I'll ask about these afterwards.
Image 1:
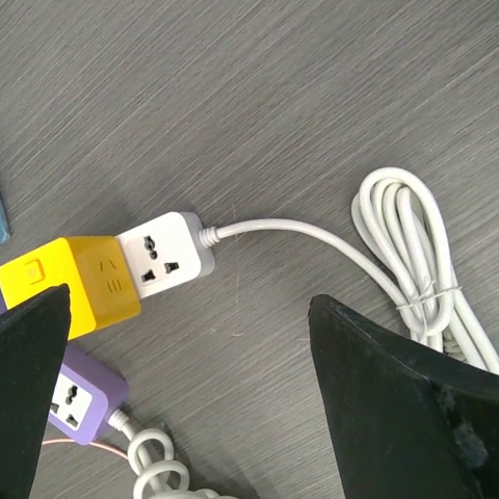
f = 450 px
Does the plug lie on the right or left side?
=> left
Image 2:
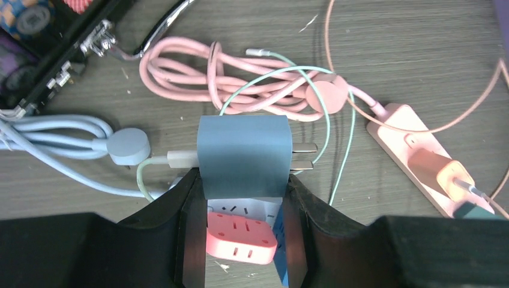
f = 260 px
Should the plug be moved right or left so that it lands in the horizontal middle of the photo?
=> right
